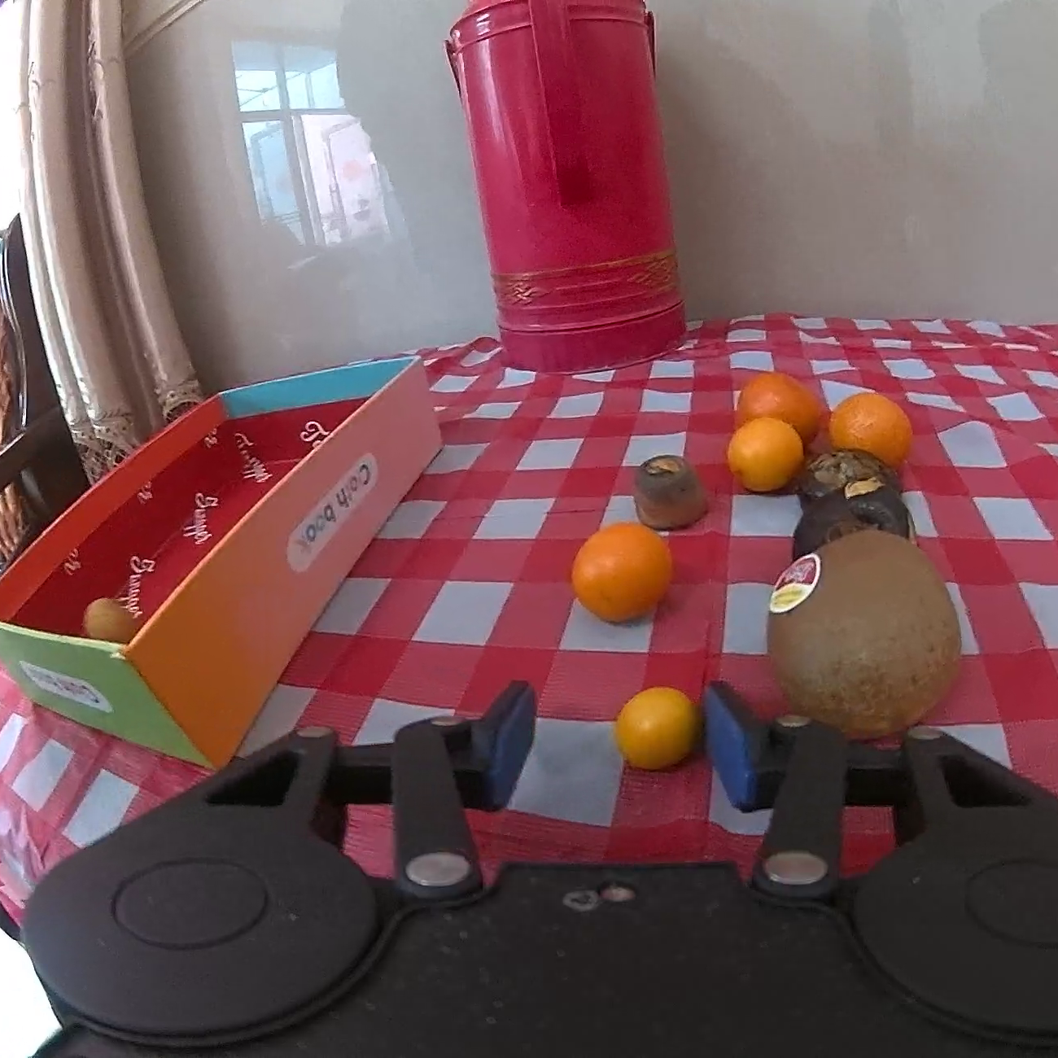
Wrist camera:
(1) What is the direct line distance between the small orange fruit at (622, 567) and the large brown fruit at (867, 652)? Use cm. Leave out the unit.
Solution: 8.3
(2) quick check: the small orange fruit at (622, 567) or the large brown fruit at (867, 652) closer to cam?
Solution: large brown fruit
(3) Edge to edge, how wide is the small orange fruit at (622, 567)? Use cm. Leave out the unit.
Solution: 3.1
